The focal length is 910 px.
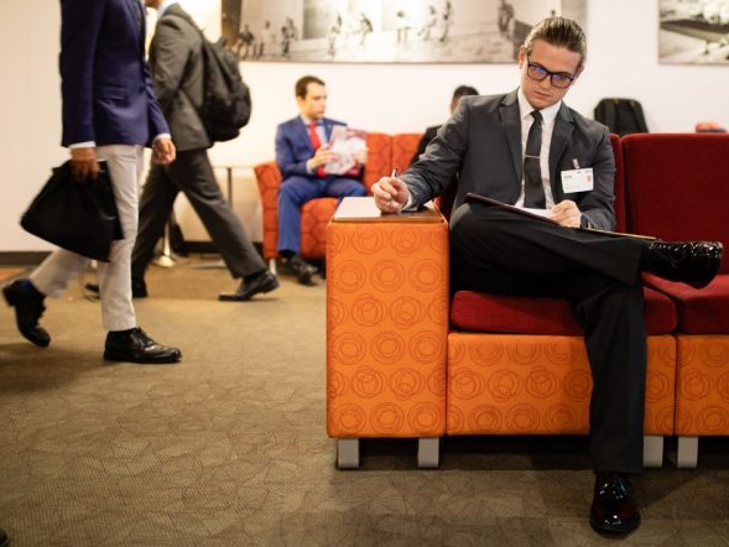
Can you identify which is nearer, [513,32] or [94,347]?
[94,347]

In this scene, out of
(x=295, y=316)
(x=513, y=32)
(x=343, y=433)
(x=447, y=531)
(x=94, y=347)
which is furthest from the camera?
(x=513, y=32)

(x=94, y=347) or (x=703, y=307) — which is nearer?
(x=703, y=307)

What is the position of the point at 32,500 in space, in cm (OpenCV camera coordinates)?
(-73, 50, 201)

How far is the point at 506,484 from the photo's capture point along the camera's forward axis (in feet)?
6.92

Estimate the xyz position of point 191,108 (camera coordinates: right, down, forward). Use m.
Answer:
(-0.81, -0.78, 4.29)

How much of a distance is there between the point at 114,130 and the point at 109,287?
1.82 feet

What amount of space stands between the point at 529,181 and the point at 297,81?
3.76 m

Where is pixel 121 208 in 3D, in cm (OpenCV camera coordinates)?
(-82, -22, 310)

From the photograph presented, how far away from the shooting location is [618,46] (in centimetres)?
627

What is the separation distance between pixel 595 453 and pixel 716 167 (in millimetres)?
1095

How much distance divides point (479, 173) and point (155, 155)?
1.62 metres

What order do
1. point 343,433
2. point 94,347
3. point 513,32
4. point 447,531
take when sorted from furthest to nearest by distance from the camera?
1. point 513,32
2. point 94,347
3. point 343,433
4. point 447,531

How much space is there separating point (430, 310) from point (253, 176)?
448 centimetres

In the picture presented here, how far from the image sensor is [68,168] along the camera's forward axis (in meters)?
2.92

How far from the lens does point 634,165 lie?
264cm

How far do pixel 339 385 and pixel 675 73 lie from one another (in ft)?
16.2

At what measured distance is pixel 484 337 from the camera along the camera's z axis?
7.16 feet

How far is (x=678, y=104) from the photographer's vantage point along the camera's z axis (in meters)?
6.30

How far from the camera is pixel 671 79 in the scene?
6.29 meters

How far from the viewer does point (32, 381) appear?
3.04m

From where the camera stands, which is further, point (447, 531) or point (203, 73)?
point (203, 73)

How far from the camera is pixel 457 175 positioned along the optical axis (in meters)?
2.57
